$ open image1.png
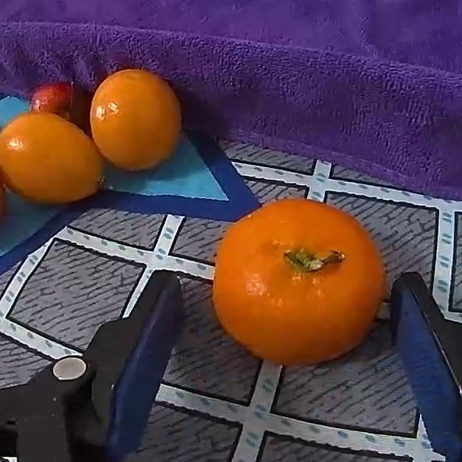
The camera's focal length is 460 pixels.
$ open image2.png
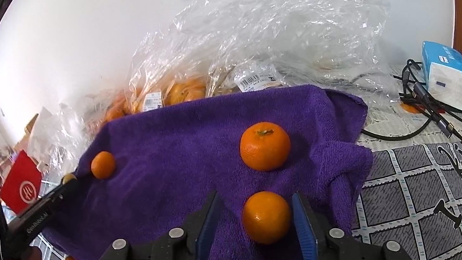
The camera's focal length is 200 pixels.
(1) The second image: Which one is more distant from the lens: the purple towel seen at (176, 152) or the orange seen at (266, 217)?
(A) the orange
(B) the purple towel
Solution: (B) the purple towel
